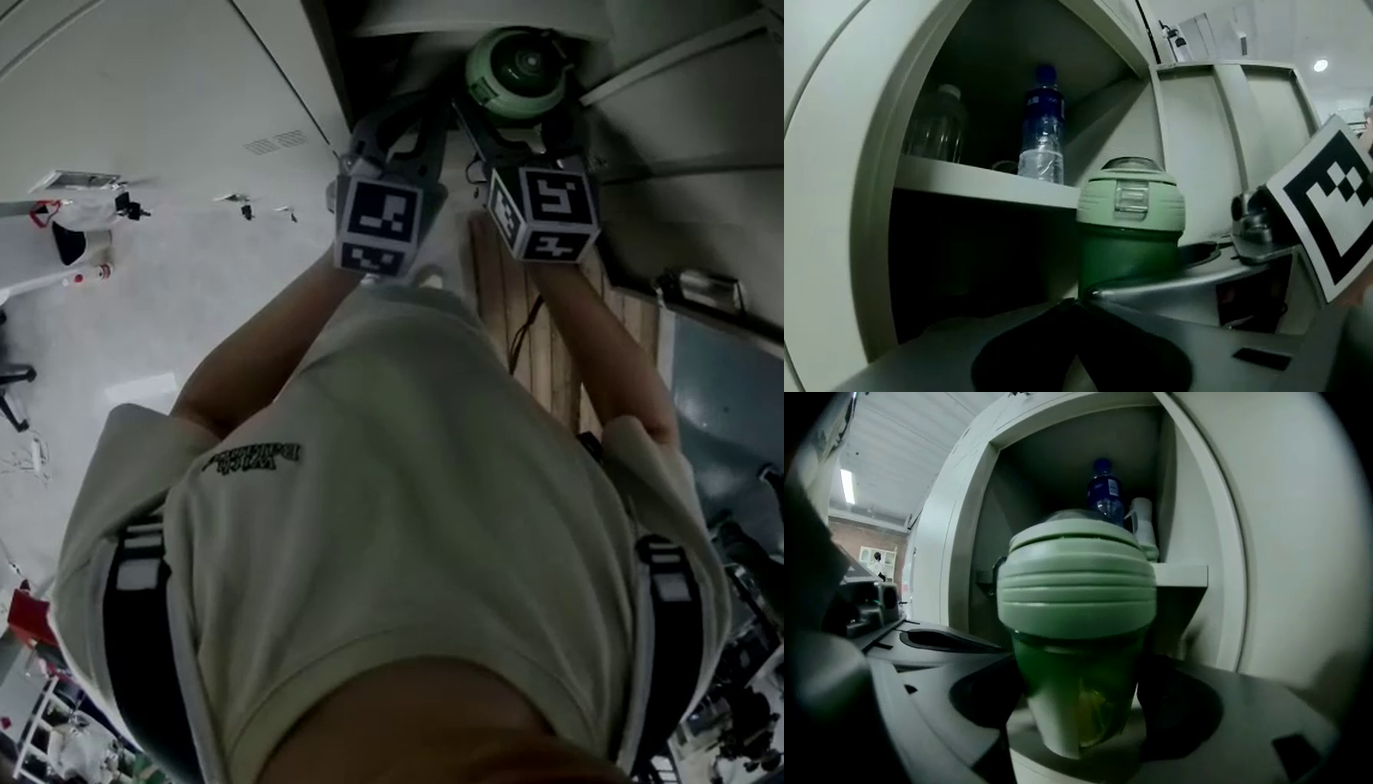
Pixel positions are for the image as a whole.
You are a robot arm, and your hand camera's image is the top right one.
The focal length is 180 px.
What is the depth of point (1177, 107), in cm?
21.8
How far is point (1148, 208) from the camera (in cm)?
10.4
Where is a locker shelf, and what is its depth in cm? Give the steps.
Location: (981, 180)
Endpoints: (985, 200), (988, 169)
Apparent size = sqrt((988 - 985)^2 + (200 - 169)^2) = 31 px
True size ≈ 2.0 cm
Distance from the camera = focal length * true size / apparent size = 180 * 2.0 / 31 = 11.6 cm
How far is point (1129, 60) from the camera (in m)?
0.214
